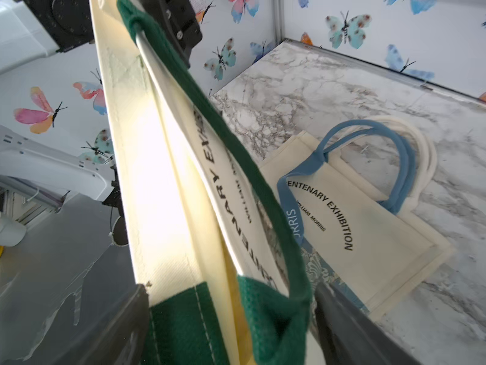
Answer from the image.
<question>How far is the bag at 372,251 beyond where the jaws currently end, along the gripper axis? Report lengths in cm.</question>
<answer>About 21.7 cm</answer>
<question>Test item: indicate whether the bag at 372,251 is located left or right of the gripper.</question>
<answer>Right</answer>
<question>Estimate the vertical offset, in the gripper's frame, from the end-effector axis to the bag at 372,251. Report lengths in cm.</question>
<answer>18.3 cm down</answer>
